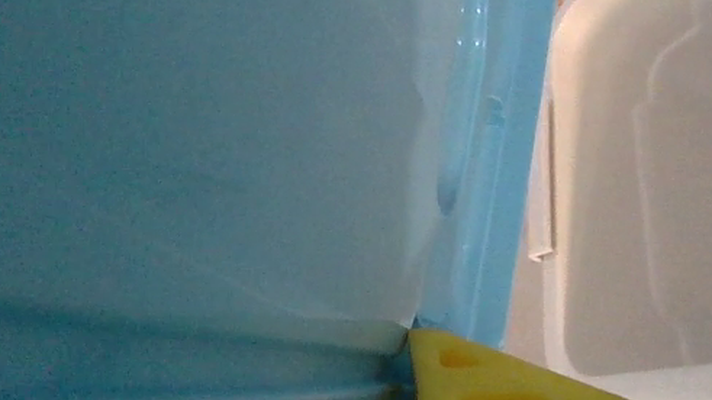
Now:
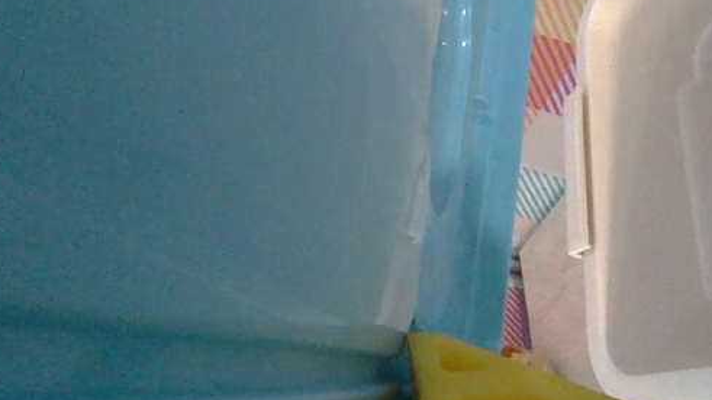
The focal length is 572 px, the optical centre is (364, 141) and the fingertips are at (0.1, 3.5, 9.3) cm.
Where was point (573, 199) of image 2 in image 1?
[536, 203]
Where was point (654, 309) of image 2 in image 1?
[608, 313]
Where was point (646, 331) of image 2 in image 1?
[600, 333]
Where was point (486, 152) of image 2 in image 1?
[497, 152]
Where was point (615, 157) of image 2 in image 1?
[577, 166]
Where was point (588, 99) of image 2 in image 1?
[554, 107]
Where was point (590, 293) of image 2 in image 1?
[549, 295]
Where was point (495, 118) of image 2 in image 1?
[507, 117]
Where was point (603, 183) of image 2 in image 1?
[565, 190]
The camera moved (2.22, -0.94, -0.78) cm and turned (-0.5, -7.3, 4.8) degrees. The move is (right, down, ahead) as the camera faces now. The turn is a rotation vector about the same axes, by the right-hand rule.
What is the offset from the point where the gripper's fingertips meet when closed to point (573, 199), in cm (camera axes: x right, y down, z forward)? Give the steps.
In image 1: (536, 203)
Lens distortion: small
Corrected for the turn = (536, 203) rotated by (0.5, 7.3, -4.8) degrees = (624, 182)
Disparity in x = 624 - 573 = 51 px
Pixels from centre = 624 - 364 = 260 px
Depth = (focal length * move right - pixels from centre * move ahead) / disparity = (572 * 2.22 - 260 * (-0.78)) / 51 = (1269.84 - (-202.8)) / 51 = 1472.64 / 51 = 28.9 cm
Right of the camera = (x - centre x) * depth / focal length = (573 - 364) * 28.9 / 572 = 10.6 cm
Down from the camera = (y - centre y) * depth / focal length = (199 - 141) * 28.9 / 572 = 2.9 cm
From the fingertips = (right, down, depth) - fingertips = (10.6, 2.9, 28.9) - (0.1, 3.5, 9.3) = (10.5, -0.6, 19.6) cm
Between the fingers? no
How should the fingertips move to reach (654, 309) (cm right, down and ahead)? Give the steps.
In image 1: (608, 313)
Lens distortion: small
Corrected for the turn = (608, 313) rotated by (0.5, 7.3, -4.8) degrees = (713, 294)
Disparity in x = 713 - 654 = 59 px
Pixels from centre = 713 - 364 = 349 px
Depth = (focal length * move right - pixels from centre * move ahead) / disparity = (572 * 2.22 - 349 * (-0.78)) / 59 = (1269.84 - (-272.22)) / 59 = 1542.06 / 59 = 26.1 cm
Right of the camera: about 13.4 cm
Down from the camera: about 7.8 cm
From the fingertips = (right, down, depth) - fingertips = (13.4, 7.8, 26.1) - (0.1, 3.5, 9.3) = (13.3, 4.3, 16.8) cm
Between the fingers? no
